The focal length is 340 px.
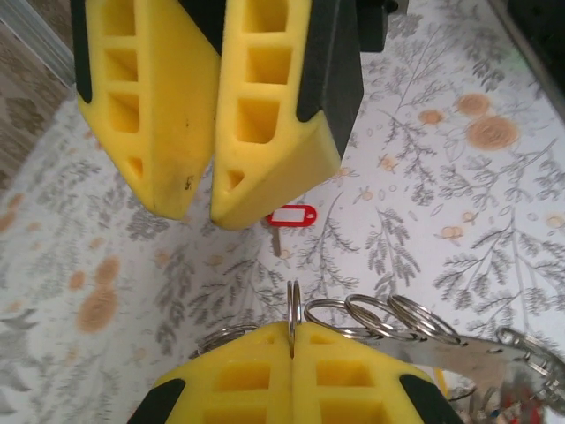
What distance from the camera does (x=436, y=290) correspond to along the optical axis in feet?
0.790

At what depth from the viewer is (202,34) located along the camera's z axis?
104 millimetres

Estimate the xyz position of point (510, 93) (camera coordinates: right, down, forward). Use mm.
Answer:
(209, -110, 315)

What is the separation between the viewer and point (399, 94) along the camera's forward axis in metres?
0.362

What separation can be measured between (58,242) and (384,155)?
1.277 feet

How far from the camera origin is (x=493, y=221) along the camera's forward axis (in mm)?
255

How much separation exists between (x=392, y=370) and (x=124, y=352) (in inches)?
11.65

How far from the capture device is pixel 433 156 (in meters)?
0.304

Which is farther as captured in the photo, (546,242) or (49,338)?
(49,338)

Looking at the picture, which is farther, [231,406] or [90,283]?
[90,283]

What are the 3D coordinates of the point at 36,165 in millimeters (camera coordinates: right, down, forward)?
(-397, -75, 543)

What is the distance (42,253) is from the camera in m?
0.411

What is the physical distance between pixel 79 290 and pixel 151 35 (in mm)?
351

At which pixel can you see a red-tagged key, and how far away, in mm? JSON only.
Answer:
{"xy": [291, 215], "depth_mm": 318}

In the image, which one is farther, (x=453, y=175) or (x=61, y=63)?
(x=61, y=63)

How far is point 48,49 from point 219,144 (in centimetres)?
78.8

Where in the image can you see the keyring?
(440, 352)

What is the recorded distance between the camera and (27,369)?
0.320 m

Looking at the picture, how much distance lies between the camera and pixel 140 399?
267 mm
